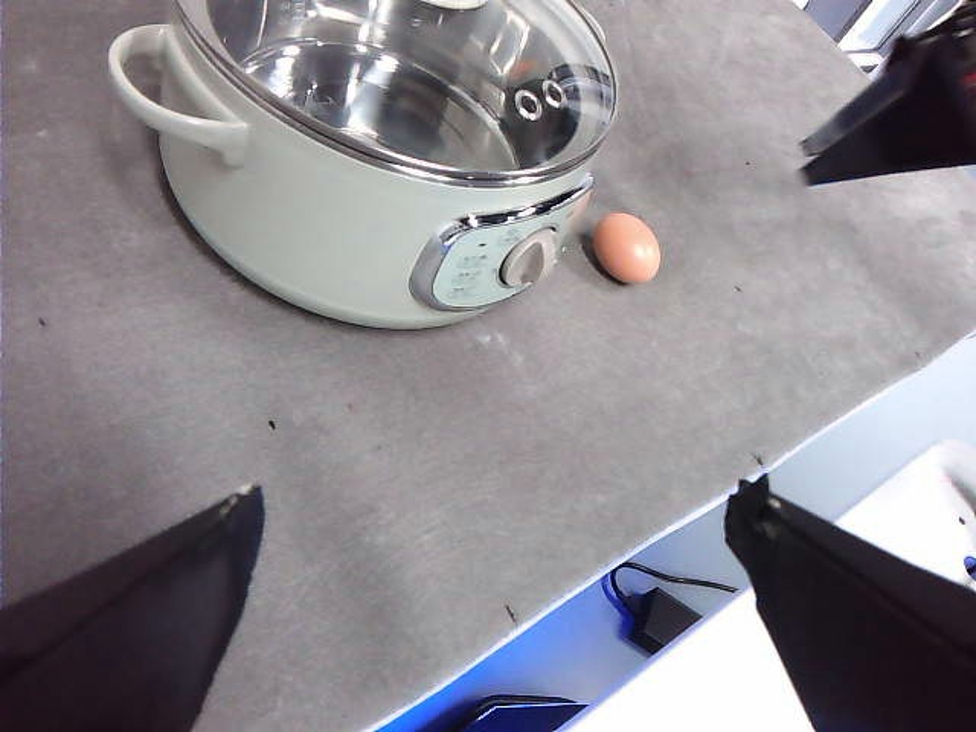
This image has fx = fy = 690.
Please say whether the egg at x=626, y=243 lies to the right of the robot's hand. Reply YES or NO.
YES
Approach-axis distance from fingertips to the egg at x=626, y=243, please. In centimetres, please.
Estimated 39.8 cm.
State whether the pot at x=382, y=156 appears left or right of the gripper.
From what I can see, left.
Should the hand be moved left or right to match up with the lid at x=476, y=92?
From what I can see, left.
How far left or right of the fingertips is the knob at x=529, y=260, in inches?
Approximately 0.7 in right.
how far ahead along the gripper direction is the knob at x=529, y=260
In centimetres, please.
26.5 cm or so.
